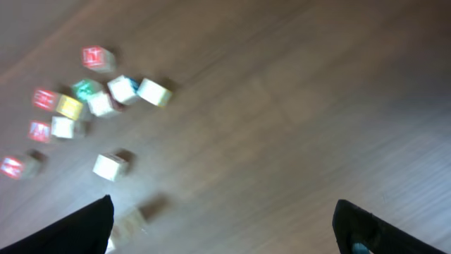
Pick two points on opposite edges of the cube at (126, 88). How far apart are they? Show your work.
True span ≈ 4.3 cm
Opposite edges: (112, 96), (138, 83)
Apparent span = √((138 − 112)² + (96 − 83)²) = 29 px
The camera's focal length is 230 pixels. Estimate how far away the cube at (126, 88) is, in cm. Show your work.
Depth = focal length × true span ÷ apparent span = 230 × 4.3 ÷ 29 = 34.1 cm
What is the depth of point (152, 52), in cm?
38.4
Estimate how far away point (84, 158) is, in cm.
39.1
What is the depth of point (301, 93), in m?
0.351
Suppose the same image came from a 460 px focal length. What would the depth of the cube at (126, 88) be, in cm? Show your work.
Depth = focal length × true span ÷ apparent span = 460 × 4.3 ÷ 29 = 68.2 cm
